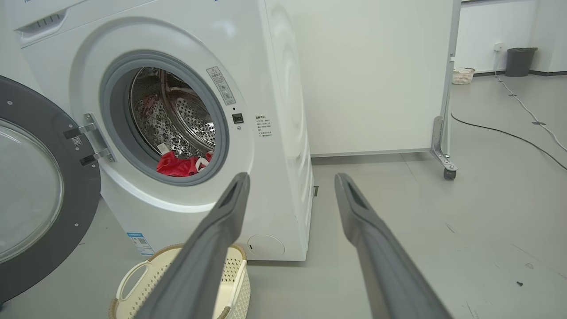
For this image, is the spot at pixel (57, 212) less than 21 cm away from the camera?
Nope.
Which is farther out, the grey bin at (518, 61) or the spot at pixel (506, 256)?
The grey bin at (518, 61).
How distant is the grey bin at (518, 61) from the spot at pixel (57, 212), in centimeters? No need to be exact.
Approximately 339 cm.
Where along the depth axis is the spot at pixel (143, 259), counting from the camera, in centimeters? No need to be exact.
Approximately 77 cm.
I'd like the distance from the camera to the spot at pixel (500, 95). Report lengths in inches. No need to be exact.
Approximately 68 in.
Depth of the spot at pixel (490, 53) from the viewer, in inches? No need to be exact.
Approximately 84 in.
